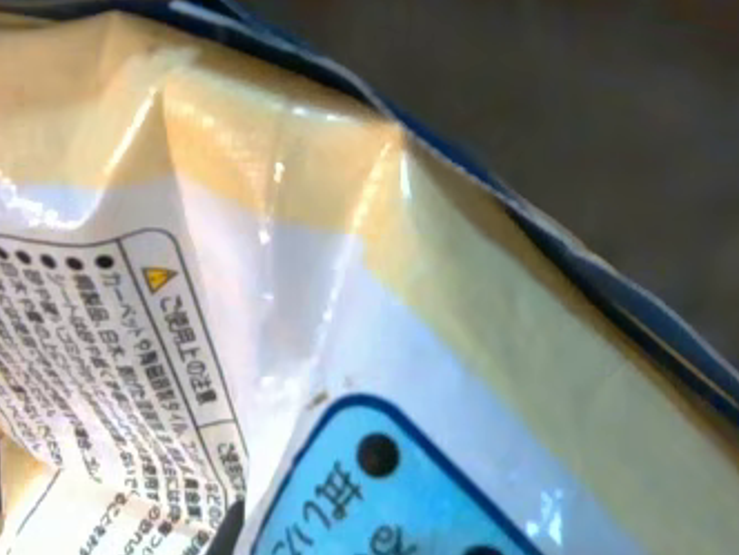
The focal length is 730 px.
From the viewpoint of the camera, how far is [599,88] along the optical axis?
24.9 cm

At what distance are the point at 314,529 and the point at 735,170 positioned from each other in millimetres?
218

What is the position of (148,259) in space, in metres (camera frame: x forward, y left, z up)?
(0.095, 0.030, 0.002)

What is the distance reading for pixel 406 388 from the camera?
7.1cm

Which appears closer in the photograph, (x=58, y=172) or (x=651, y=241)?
(x=58, y=172)

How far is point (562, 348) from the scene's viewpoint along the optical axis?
76 millimetres

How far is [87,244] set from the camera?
0.309 ft

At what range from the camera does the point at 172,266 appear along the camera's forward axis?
9.5 centimetres

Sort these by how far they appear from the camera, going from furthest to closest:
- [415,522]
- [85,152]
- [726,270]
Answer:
[726,270] > [85,152] > [415,522]

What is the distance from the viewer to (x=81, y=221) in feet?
0.303

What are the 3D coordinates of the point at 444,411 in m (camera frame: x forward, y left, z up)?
(0.070, -0.007, -0.013)

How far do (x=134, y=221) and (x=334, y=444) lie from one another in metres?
0.042

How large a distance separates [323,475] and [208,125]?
4.2 centimetres

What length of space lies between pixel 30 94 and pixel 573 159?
195 mm

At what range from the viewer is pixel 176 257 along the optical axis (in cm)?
9.4

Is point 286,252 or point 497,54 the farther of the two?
point 497,54

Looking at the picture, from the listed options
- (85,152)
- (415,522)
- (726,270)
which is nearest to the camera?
(415,522)

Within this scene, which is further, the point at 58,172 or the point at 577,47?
the point at 577,47

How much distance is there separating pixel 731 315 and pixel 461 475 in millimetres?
200

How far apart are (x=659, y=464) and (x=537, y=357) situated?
1.5 centimetres

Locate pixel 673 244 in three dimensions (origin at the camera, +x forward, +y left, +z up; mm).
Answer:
(243, -98, 11)

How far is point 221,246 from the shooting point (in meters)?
0.089

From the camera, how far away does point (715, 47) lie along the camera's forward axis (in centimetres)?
24.1
